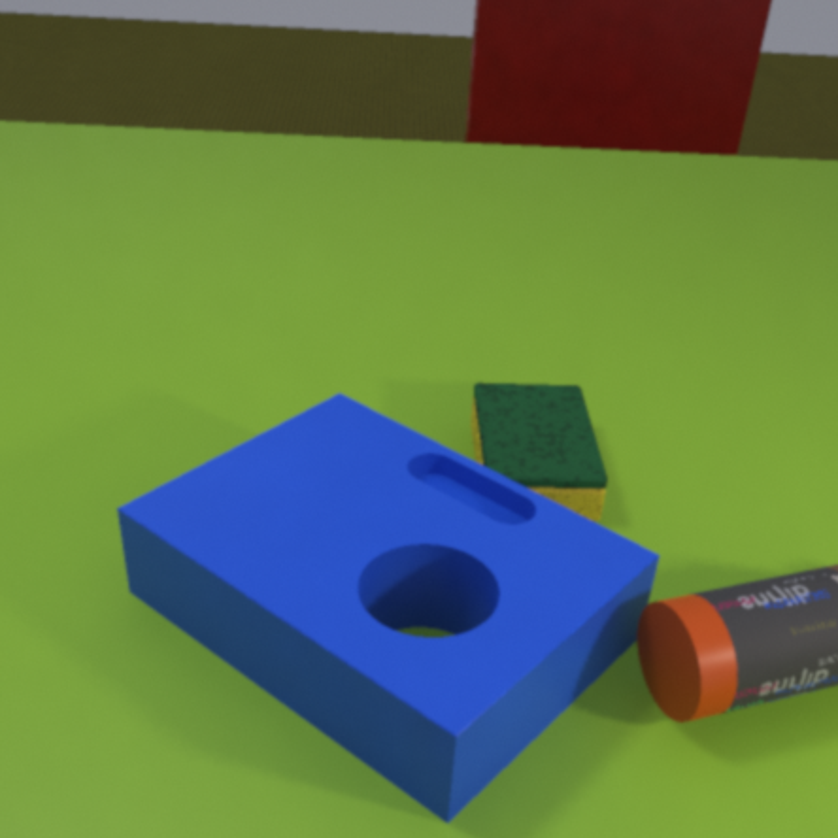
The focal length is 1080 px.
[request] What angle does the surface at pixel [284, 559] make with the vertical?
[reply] around 90 degrees
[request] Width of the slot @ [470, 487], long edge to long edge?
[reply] around 2.2 centimetres
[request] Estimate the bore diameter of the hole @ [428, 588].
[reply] around 5.3 centimetres
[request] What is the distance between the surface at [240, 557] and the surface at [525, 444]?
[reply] around 16.8 centimetres
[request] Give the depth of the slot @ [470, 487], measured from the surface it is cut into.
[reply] around 1.1 centimetres
